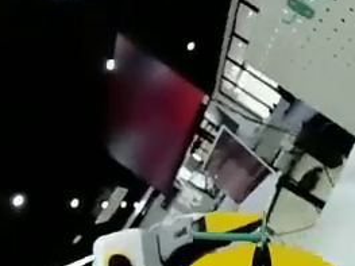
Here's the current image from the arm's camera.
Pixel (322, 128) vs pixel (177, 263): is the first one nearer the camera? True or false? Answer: false
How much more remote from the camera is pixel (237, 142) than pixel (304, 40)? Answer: 52.5 cm
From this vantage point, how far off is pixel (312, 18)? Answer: 35.0 cm
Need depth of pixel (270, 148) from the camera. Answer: 501.5 cm
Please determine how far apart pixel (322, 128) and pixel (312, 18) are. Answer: 235.6 cm
